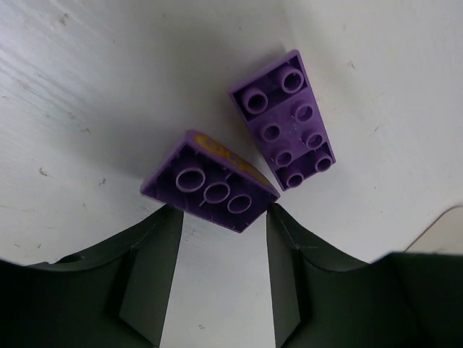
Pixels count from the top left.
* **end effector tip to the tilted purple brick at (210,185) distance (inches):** 1.0
